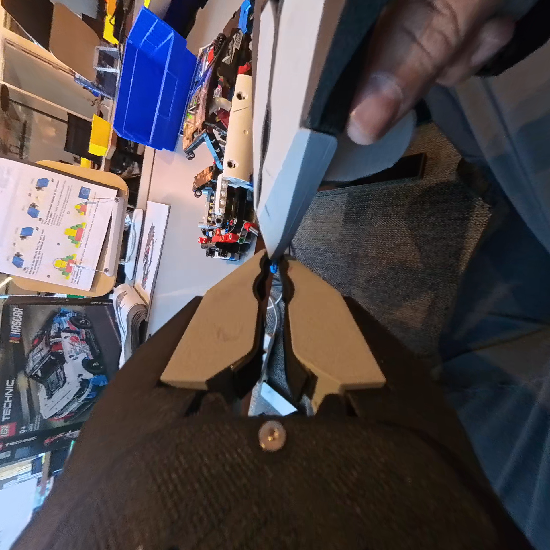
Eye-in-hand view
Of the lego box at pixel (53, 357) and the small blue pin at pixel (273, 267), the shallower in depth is the small blue pin.
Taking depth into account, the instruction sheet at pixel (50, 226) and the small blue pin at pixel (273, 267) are 76 cm apart.
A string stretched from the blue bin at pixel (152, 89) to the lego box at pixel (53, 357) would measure 80 cm.
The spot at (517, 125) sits 19 cm from the camera.
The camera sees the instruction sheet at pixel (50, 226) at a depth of 60 cm.
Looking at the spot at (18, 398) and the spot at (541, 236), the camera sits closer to the spot at (541, 236).
